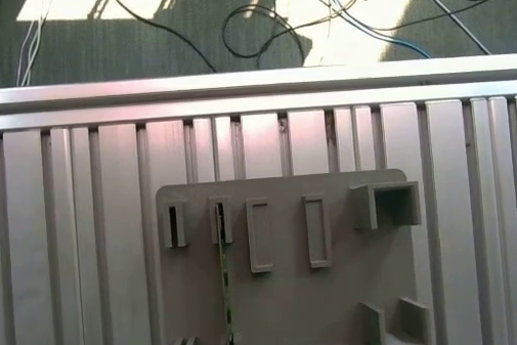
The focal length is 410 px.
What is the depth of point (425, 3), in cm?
120.3
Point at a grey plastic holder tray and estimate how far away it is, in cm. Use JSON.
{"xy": [318, 251], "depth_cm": 32.2}
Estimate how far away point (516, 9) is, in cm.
121.1
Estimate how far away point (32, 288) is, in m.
0.33
